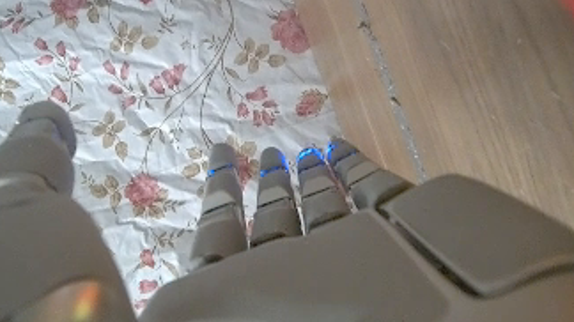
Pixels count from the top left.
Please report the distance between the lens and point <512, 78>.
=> It's about 17.2 cm away.
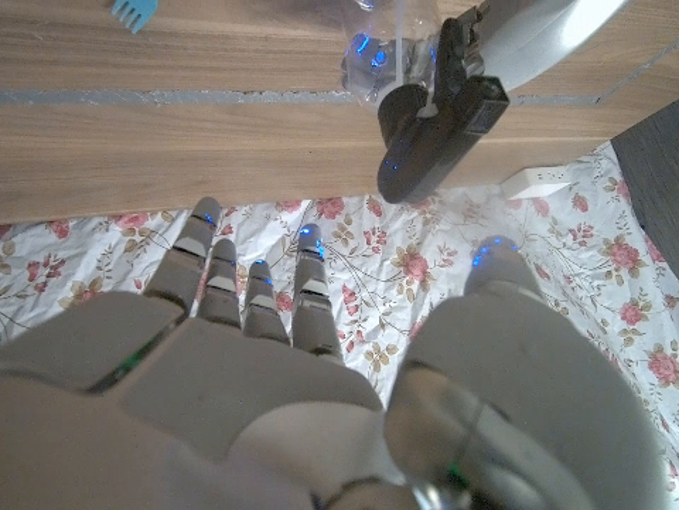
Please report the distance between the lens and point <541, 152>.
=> It's about 73.0 cm away.
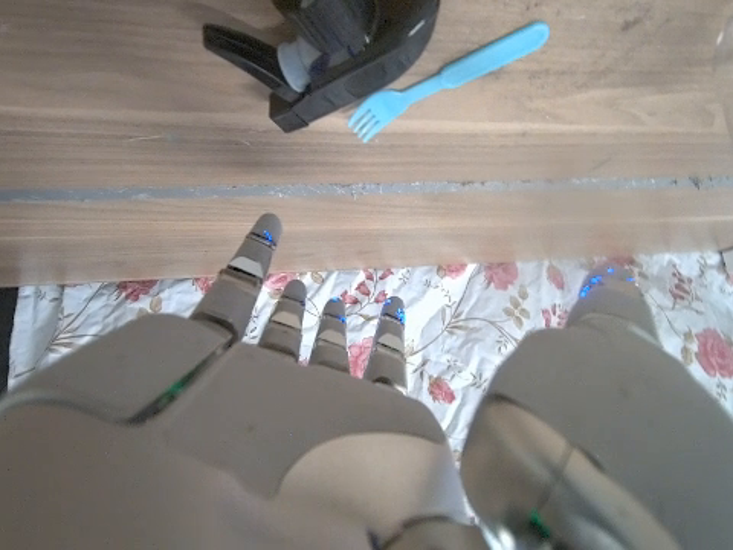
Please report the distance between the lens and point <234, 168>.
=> It's about 24.6 cm away.
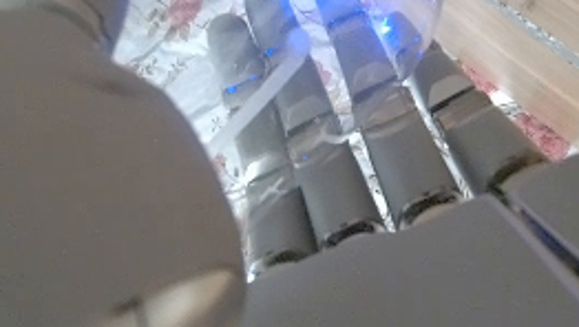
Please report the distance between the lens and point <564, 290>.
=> It's about 6.0 cm away.
